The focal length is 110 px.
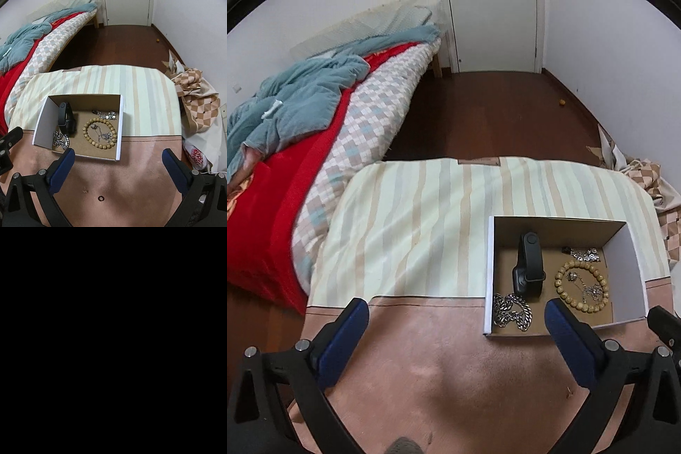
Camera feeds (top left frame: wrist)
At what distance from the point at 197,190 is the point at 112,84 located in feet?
0.993

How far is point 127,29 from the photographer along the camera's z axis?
144.0cm

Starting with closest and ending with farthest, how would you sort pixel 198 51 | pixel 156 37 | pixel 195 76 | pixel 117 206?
pixel 117 206 → pixel 195 76 → pixel 198 51 → pixel 156 37

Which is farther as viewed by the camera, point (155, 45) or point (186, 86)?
point (155, 45)

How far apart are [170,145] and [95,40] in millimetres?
1626

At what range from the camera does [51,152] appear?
23.0 cm

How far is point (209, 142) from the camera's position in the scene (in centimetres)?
41.0

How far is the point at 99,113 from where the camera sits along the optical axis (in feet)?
0.865

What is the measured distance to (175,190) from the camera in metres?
0.168

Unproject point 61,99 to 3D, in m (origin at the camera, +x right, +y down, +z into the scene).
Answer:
(-0.123, -0.035, 0.231)

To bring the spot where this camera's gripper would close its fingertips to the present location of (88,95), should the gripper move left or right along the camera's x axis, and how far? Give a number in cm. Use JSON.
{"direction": "left", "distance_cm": 5.8}

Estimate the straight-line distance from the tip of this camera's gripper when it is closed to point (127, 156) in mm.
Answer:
105

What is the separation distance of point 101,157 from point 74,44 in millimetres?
1666

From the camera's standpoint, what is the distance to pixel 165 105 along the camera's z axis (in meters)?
0.257

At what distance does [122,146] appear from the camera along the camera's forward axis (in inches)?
8.95

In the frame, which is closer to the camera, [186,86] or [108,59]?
[186,86]

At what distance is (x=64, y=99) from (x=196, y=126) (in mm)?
588

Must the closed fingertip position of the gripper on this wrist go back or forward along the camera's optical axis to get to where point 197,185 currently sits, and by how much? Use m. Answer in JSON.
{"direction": "back", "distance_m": 0.085}

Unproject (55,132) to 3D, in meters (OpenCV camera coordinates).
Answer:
(-0.151, 0.048, 0.248)

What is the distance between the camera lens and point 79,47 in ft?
4.044

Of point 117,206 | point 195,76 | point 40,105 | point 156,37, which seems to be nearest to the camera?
point 117,206

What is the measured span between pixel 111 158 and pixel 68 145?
10.9cm

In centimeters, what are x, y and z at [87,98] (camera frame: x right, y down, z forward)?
(-5.5, -3.2, 22.2)

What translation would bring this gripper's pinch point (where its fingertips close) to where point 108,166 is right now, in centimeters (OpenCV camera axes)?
(-1.9, 7.0, 8.3)

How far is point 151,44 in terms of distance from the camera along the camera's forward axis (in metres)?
1.169

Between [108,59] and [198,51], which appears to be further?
[108,59]

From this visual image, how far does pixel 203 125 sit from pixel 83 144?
22.75 inches
